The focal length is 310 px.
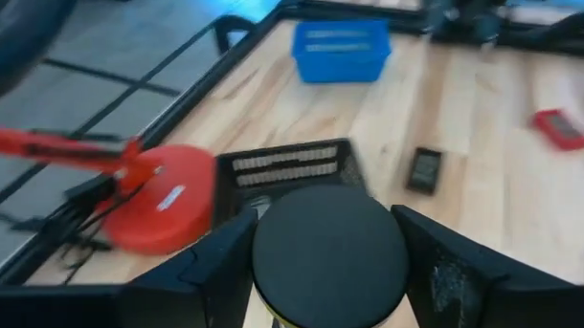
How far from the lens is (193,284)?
0.058m

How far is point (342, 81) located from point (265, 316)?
14.81 inches

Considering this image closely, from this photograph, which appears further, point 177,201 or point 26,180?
point 26,180

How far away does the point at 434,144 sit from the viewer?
409 millimetres

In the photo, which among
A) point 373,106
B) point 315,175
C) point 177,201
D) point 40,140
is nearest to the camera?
point 40,140

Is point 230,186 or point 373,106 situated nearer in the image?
point 230,186

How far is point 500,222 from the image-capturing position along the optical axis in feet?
1.074

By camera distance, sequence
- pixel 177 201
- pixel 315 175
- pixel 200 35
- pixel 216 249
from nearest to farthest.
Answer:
pixel 216 249, pixel 177 201, pixel 315 175, pixel 200 35

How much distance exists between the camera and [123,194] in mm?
331

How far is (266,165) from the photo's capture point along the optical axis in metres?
0.361

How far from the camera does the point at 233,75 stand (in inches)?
21.93

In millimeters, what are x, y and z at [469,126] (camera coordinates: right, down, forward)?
(249, -52, 427)

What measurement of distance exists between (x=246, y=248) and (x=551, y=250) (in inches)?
13.95

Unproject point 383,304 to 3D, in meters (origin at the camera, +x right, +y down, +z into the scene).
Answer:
(0.023, 0.036, 0.078)

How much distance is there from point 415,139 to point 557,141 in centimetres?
17.4

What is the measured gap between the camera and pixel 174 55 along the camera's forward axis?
231.4 cm

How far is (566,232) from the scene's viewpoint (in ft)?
1.027

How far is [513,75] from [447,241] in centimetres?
55.7

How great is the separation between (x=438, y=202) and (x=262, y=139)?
0.791 feet

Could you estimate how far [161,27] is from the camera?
2659 mm

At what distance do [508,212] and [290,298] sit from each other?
1.151 ft

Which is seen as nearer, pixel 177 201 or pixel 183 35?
pixel 177 201

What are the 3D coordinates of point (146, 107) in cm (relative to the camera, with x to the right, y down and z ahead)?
(-90.2, -35.1, 194.3)
